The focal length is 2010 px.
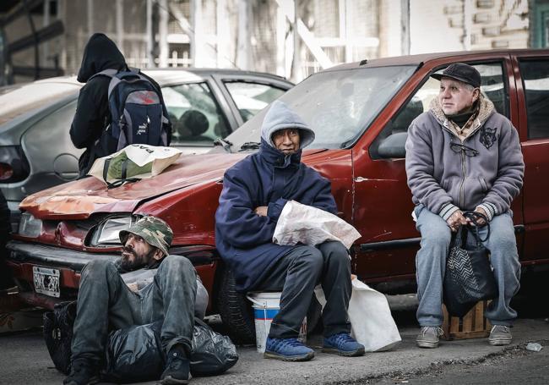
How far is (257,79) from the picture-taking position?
58.9 ft

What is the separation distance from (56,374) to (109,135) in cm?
368

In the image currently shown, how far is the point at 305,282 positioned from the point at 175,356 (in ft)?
4.63

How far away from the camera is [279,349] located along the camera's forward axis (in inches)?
435

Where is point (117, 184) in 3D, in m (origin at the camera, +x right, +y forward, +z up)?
(-0.98, 12.58, 0.05)

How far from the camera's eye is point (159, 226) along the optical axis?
35.6 ft

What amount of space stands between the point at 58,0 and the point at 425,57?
31.2 meters

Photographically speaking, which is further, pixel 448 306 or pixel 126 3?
pixel 126 3

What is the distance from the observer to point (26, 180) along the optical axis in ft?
50.5

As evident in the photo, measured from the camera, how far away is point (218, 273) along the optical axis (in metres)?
11.7

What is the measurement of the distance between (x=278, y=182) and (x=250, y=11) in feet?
52.0

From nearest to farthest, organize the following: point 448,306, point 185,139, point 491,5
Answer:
point 448,306 → point 185,139 → point 491,5

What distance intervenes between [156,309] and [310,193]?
65.4 inches

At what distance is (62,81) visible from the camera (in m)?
17.2

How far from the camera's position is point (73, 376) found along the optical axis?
9709 millimetres

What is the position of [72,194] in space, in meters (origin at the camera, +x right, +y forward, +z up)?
(-1.27, 12.57, -0.01)

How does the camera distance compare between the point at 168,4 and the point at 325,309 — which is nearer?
the point at 325,309

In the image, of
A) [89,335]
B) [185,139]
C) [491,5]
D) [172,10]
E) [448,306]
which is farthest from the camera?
[172,10]

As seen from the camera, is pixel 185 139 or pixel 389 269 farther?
pixel 185 139

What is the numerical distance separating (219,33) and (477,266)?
754 inches

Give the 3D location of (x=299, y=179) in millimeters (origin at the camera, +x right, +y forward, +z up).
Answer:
(146, 11756, 74)

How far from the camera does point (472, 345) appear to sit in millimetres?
11966

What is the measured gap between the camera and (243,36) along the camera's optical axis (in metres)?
27.1
